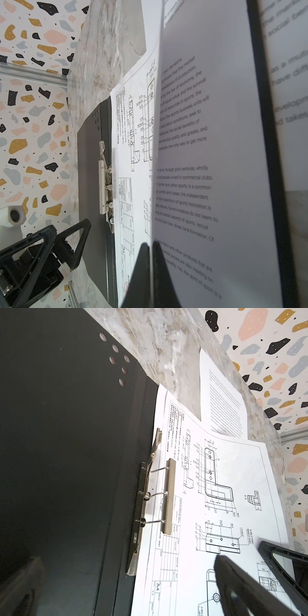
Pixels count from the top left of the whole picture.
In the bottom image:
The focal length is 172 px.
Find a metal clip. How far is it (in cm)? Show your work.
Position in the image: (168, 495)
Endpoints: (136, 500), (173, 505)
Size in pixels = sqrt((173 - 136)^2 + (505 - 500)^2) = 37 px
Actual size: about 3.5 cm
Depth = focal length * actual size / size in pixels = 172 * 3.5 / 37 = 16.3 cm
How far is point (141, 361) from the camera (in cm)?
20.7
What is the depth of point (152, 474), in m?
0.18
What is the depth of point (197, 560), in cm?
21.1
